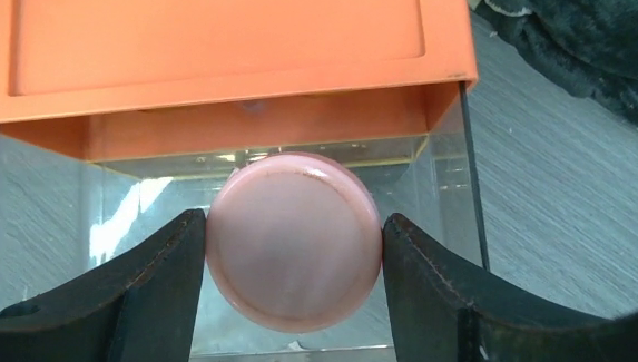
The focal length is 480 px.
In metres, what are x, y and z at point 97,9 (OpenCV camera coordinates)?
(-0.074, -0.057, 0.155)

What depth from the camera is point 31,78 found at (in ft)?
0.500

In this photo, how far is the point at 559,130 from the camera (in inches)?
13.97

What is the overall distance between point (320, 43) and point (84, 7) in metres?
0.081

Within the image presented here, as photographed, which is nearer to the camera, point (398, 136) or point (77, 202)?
point (398, 136)

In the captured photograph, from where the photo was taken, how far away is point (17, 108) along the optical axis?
0.489ft

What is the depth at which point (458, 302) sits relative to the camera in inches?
3.14

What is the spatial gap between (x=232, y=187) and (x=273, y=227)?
0.018 m

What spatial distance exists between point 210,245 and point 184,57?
6.0 centimetres

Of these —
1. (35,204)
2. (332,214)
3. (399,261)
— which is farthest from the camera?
(35,204)

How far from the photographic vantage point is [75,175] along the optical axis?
0.345 m

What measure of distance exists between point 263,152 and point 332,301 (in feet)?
0.306

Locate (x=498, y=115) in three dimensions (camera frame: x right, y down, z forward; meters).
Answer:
(0.133, -0.049, 0.359)

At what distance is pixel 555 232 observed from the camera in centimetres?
34.6

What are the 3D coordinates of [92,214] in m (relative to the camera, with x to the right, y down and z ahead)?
(-0.167, 0.025, 0.350)

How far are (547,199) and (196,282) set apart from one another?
0.294m

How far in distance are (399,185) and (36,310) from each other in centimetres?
30.2

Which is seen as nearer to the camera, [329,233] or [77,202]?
[329,233]

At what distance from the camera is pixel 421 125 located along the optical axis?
0.694ft

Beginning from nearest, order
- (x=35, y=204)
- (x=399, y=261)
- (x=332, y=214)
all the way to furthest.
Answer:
(x=399, y=261)
(x=332, y=214)
(x=35, y=204)

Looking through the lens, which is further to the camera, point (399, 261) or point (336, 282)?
point (336, 282)

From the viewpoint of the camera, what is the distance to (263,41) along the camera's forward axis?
0.149 meters

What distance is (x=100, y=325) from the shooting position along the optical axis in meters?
0.070
